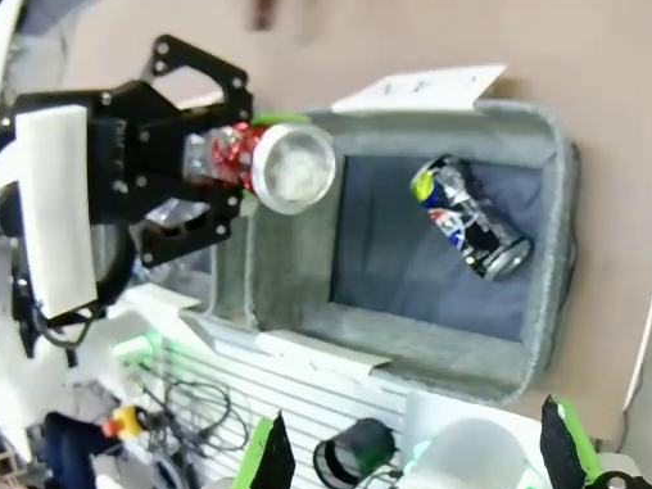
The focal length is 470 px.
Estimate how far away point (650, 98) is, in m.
0.34
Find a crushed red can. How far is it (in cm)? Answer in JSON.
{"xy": [262, 158], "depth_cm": 22.3}
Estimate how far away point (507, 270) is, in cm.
39.3
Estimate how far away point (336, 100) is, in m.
0.49
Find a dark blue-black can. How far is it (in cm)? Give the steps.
Location: (470, 218)
Opposite edges: (427, 164), (515, 270)
Size in pixels = √((515 − 427)² + (270 − 164)²) = 138 px
Physical size ≈ 11.9 cm
Distance = focal length × physical size / size in pixels = 470 × 11.9 / 138 = 40.5 cm
